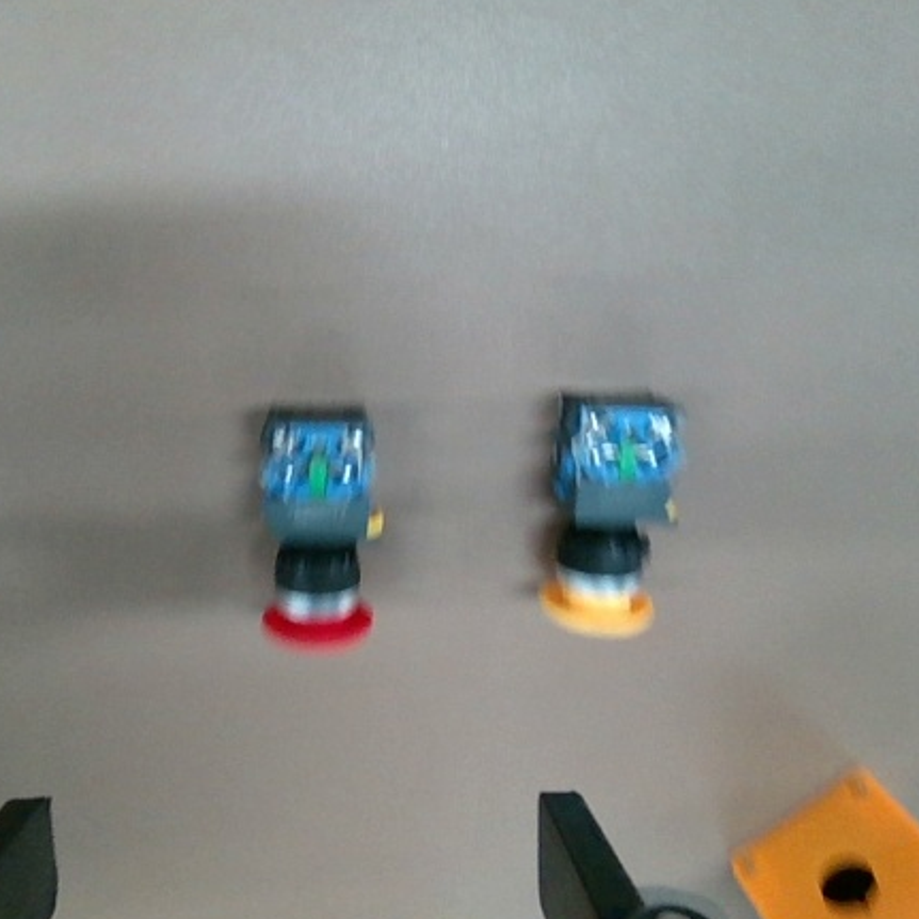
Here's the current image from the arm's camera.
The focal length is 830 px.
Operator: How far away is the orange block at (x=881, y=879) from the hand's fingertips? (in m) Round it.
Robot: Approx. 0.27 m
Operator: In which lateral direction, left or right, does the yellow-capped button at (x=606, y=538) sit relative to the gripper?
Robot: Right
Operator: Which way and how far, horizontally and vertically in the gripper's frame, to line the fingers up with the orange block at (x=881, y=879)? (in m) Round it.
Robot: Right 0.22 m; down 0.10 m
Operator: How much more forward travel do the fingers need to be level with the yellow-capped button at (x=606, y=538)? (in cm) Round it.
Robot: Approx. 11 cm
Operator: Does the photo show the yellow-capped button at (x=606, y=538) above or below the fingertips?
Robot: Above
